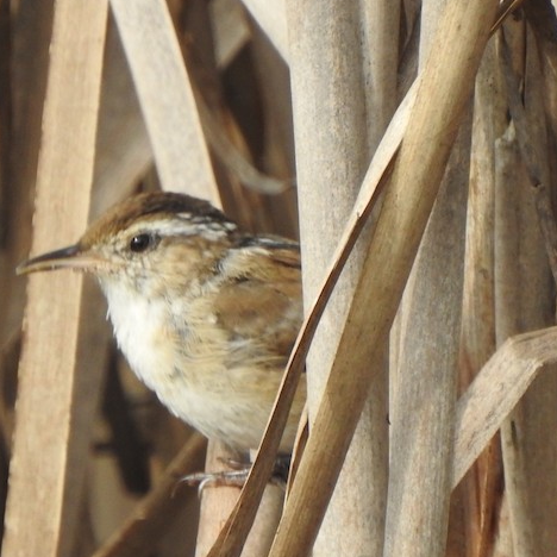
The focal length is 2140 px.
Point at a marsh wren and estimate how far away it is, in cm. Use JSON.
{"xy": [194, 310], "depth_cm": 34.0}
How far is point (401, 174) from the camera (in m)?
0.214
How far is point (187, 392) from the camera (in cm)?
32.9
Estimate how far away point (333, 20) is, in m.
0.224
